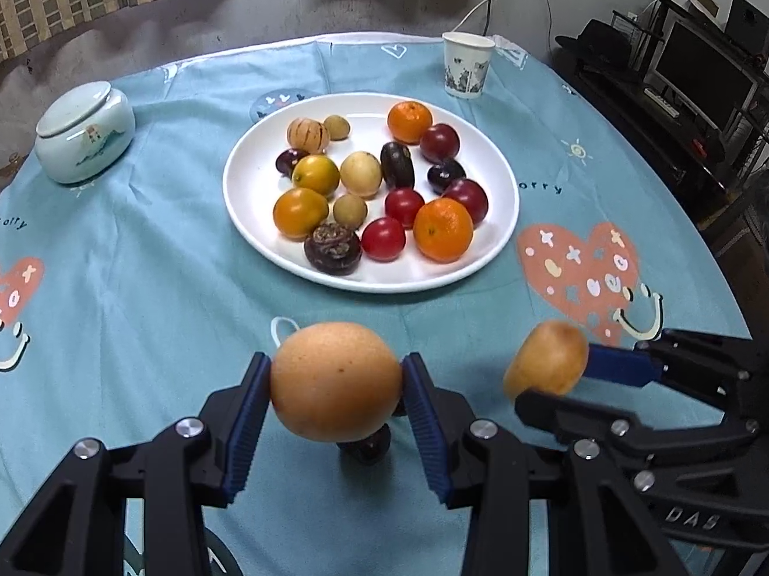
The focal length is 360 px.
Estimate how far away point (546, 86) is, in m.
0.441
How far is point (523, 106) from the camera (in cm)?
41.1
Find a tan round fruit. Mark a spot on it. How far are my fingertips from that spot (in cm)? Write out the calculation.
Where the fingertips would meet: at (334, 362), depth ~ 13.1 cm
Tan round fruit: at (336, 381), depth ~ 10.5 cm
Forward = object depth - fingertip depth = 10.5 - 13.1 = -2.6 cm
Right of the fingertips ~ 0.1 cm
Down from the fingertips ~ 0.0 cm
Distance = sqrt(forward**2 + right**2 + down**2) = sqrt((-2.6)**2 + 0.1**2 + 0.0**2) = 2.6 cm
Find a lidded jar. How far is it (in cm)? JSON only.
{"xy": [83, 131], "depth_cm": 29.7}
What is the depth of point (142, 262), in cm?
27.3
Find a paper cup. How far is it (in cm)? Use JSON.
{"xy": [467, 57], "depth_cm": 37.2}
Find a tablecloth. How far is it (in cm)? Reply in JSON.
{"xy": [132, 278], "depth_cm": 26.4}
